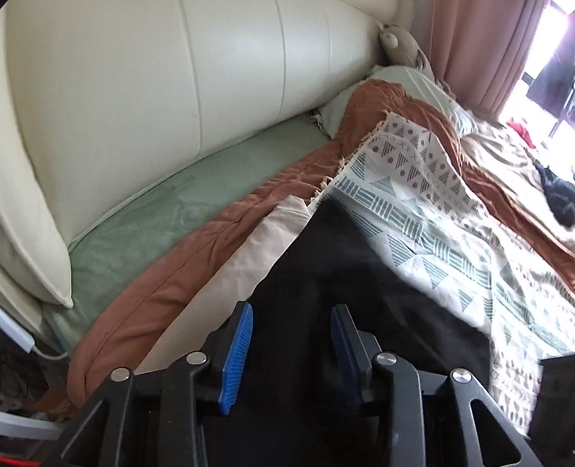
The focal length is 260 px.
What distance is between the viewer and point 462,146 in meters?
0.740

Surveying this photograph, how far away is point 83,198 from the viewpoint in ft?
0.806

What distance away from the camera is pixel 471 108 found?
993mm

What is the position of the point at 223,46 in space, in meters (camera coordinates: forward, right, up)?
(0.297, -0.092, 0.273)

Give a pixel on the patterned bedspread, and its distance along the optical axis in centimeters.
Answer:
(450,219), 53.8 centimeters

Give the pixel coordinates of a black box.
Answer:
[564,397]

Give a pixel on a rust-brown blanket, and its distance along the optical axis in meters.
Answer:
[215,250], 0.345 meters

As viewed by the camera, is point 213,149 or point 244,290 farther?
point 213,149

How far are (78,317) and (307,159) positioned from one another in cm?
51.8

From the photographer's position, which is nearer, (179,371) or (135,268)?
(179,371)

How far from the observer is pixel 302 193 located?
0.462 m

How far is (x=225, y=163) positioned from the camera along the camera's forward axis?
480mm

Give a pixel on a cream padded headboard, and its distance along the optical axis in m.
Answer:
(143, 84), 0.235 m

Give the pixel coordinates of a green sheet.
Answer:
[155, 219]

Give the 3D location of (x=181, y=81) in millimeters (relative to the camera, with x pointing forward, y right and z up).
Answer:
(276, -138, 199)

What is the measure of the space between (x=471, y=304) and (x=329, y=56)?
0.647 m

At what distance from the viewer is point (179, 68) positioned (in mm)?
261

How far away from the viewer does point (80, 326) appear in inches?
8.89

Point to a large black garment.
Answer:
[358, 279]

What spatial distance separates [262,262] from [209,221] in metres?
0.133

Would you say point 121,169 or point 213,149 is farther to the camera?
point 213,149

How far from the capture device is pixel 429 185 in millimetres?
557

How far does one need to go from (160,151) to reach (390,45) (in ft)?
2.995
